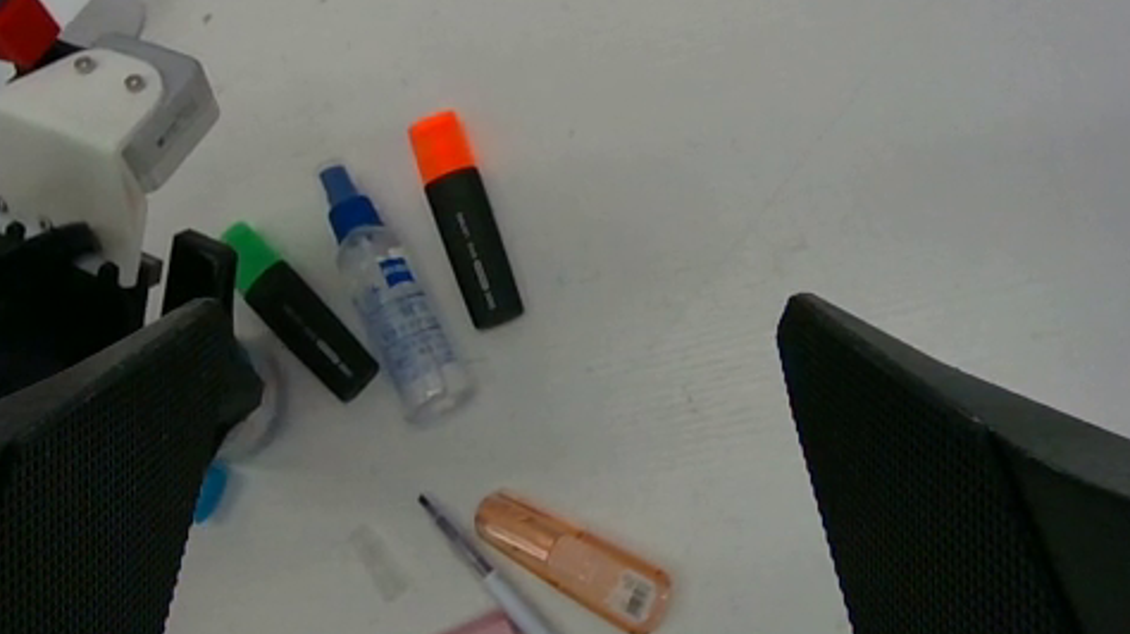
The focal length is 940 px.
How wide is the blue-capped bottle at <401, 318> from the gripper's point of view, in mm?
29
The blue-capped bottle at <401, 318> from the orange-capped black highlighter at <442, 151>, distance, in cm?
8.4
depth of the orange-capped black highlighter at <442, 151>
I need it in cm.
44.5
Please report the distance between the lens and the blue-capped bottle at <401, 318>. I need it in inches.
16.1
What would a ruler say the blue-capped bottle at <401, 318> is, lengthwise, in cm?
12.9
